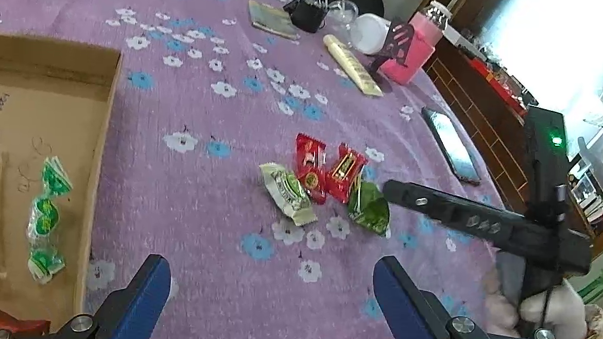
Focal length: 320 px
**Question:** Need the pale green packet at (288, 188)'s length. I need it in centimeters. Tell me briefly.
**Answer:** Looks like 5.9 centimetres.

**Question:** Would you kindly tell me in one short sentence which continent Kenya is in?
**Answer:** Kenya is in Africa.

**Question:** Is the breadth of the pale green packet at (288, 188) smaller than 1 centimetre?
**Answer:** No.

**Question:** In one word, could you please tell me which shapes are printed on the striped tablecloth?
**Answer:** Flowers

**Question:** What is the distance between the camera and the pale green packet at (288, 188)? I need it in centimeters. Tell me briefly.
**Answer:** About 24.6 centimetres from the camera.

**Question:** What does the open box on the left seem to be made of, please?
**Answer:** The box seems to be made of cardboard.

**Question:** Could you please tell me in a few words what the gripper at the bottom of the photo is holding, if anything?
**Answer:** Nothing, it's empty

